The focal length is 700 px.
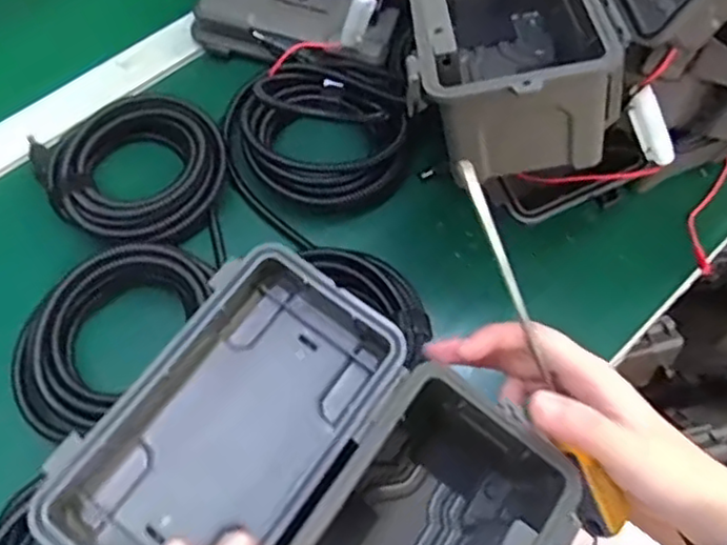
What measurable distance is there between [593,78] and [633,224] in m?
0.188

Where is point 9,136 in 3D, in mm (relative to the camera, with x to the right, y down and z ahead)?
(-274, -107, 530)

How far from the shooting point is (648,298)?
494 millimetres

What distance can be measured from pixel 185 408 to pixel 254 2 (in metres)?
0.339

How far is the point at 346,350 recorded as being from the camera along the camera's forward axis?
39.1 cm

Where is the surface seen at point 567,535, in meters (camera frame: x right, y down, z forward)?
(0.097, 0.123, 0.349)

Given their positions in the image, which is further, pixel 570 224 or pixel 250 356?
pixel 570 224

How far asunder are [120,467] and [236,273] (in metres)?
0.113

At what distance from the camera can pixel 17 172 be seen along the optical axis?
0.515 m

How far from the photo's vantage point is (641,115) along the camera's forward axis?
1.297 ft

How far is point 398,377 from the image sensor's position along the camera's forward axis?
35.8cm

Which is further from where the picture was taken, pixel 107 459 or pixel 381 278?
pixel 381 278

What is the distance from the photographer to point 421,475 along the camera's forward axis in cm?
42.1

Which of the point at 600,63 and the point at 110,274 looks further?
the point at 110,274

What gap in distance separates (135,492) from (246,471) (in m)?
0.055

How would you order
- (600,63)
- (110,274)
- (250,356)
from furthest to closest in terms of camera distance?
(110,274)
(250,356)
(600,63)

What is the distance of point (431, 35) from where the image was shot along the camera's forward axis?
1.242 feet

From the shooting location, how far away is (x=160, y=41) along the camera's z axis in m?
0.572

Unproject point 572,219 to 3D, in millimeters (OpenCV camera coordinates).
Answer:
(155, -41, 514)

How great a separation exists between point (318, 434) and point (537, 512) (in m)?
0.140

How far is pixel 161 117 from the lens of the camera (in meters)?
0.508

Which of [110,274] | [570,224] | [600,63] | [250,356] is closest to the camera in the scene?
[600,63]
